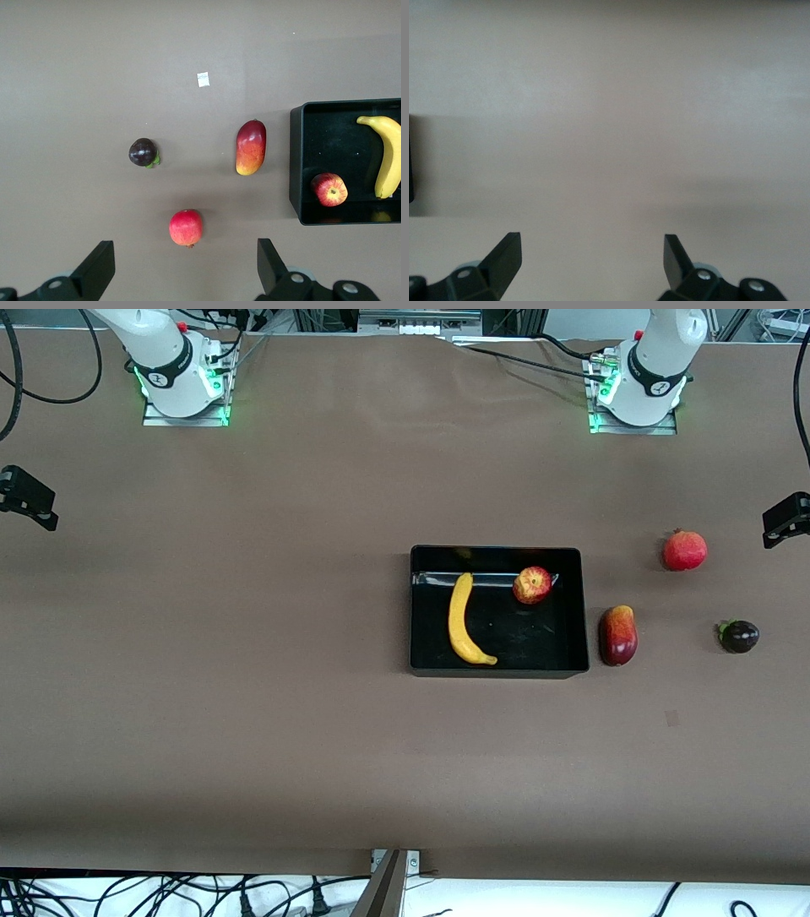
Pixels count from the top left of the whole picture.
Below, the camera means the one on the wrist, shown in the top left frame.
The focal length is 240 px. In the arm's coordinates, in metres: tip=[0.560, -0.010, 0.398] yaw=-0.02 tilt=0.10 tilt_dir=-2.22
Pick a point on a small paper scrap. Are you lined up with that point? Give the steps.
Small paper scrap: pixel (203, 80)
Going straight down, the gripper lands at: (208, 150)
Error right in the image ~ -0.009 m
Error up in the image ~ 0.159 m
Image right, in the arm's axes = (cos(yaw), sin(yaw)) = (cos(-0.02), sin(-0.02)) = (1.000, -0.020)
Image up, in the arm's axes = (-sin(yaw), cos(yaw)) = (0.020, 1.000)
Move = error right * image right + error up * image up = -0.009 * (1.000, -0.020) + 0.159 * (0.020, 1.000) = (-0.006, 0.159) m
New position = tip + move = (0.560, -0.010) + (-0.006, 0.159) = (0.554, 0.149) m
Distance to move = sqrt((-0.006)**2 + 0.159**2) = 0.159 m
Lined up (within 0.02 m)? 0.159 >= 0.02, so no
